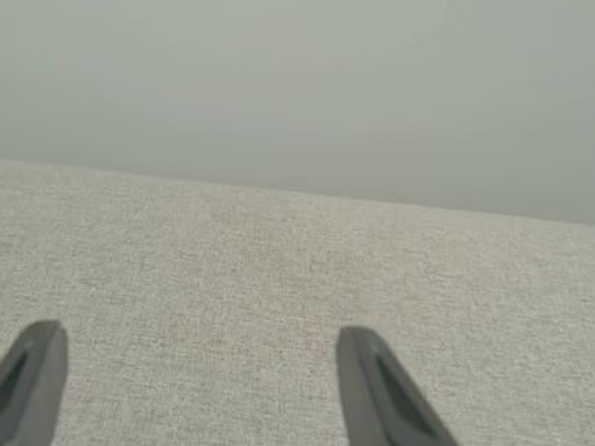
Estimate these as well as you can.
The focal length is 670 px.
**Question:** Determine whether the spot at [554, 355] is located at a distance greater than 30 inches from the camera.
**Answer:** No

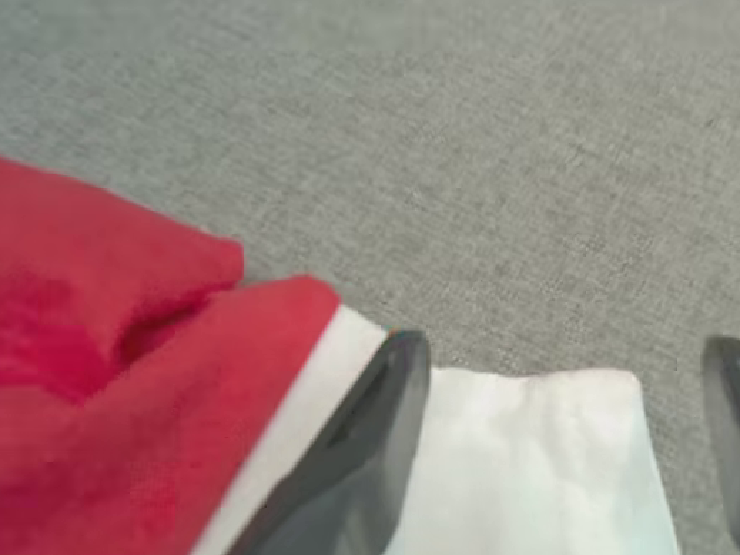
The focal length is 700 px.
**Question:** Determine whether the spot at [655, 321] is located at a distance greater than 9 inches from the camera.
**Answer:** No

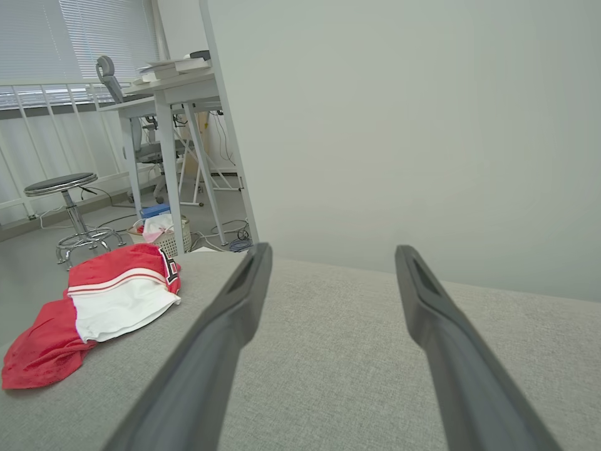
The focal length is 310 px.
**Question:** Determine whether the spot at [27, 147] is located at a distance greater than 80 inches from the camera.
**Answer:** Yes

